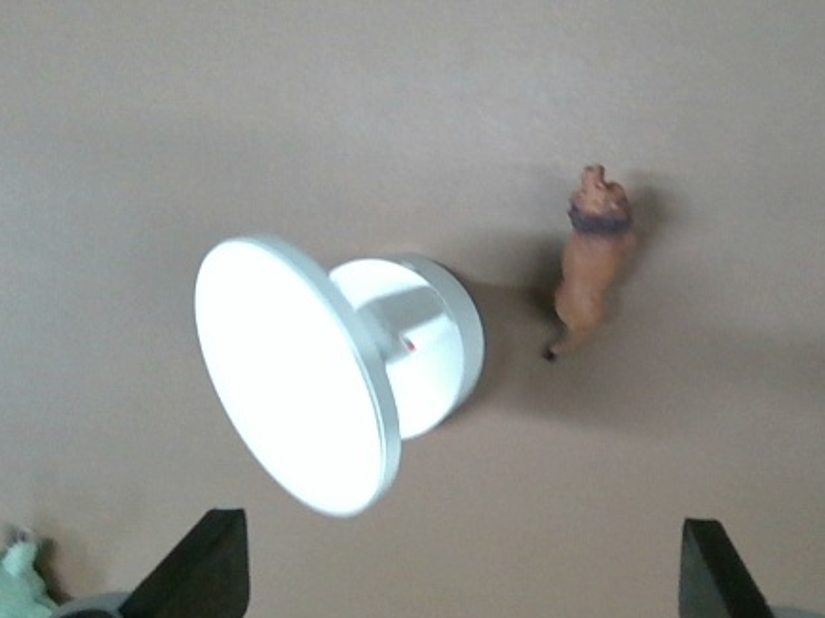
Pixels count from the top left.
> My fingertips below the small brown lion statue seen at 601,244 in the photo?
Yes.
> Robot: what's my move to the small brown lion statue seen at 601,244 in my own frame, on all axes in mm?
Move 57 millimeters to the right, 62 millimeters up and 229 millimeters forward.
